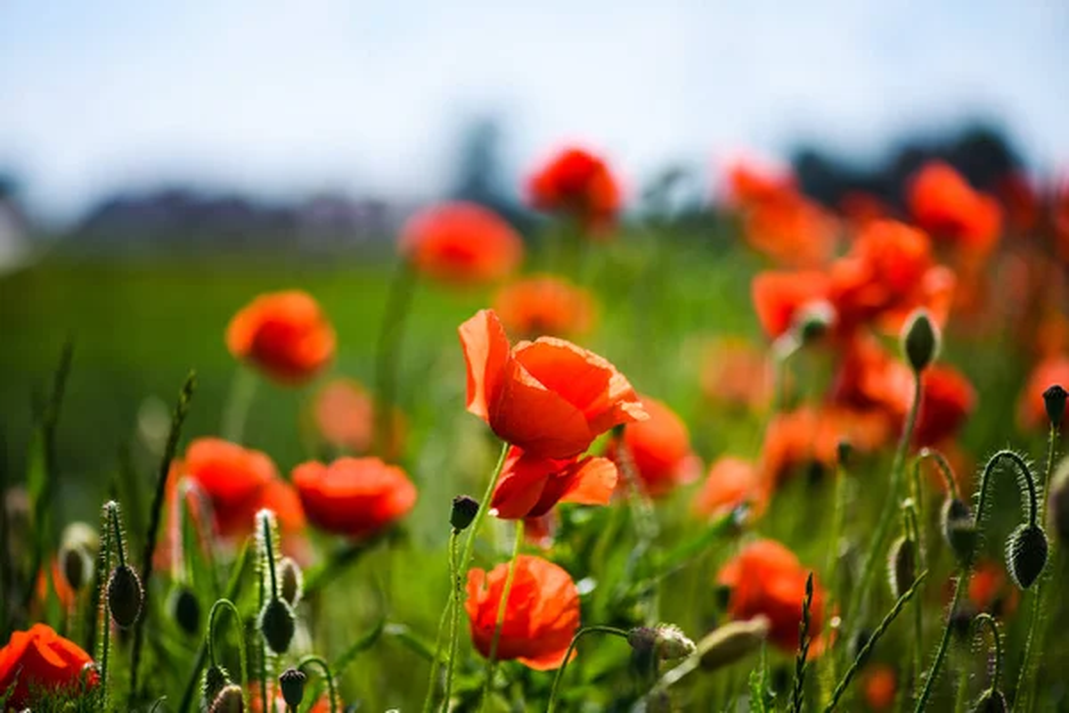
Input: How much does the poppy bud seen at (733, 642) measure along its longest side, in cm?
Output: 2.4 cm.
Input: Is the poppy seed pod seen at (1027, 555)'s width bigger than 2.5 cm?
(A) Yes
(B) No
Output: (B) No
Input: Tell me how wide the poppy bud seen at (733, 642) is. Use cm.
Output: 1.2 cm.
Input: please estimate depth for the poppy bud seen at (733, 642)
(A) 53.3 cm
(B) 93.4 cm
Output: (A) 53.3 cm
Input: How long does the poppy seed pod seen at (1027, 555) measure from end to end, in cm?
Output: 1.9 cm.
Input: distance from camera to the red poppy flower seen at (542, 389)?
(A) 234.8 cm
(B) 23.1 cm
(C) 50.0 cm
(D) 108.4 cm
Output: (C) 50.0 cm
